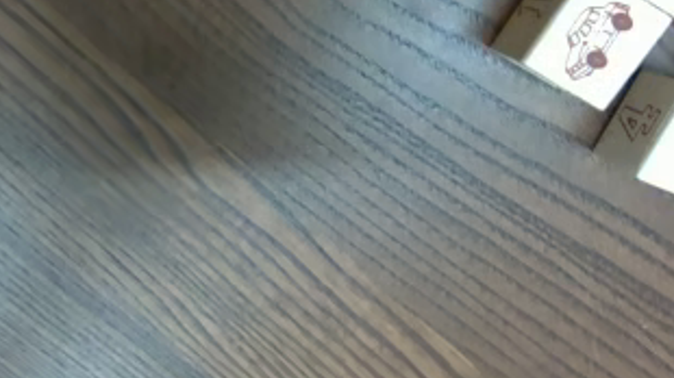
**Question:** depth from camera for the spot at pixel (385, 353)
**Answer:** approximately 0.276 m

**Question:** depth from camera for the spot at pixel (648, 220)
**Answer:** approximately 0.271 m

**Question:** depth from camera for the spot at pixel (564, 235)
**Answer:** approximately 0.269 m

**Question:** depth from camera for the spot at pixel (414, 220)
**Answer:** approximately 0.259 m

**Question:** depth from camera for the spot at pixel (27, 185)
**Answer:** approximately 0.234 m

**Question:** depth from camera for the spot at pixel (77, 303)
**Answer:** approximately 0.252 m

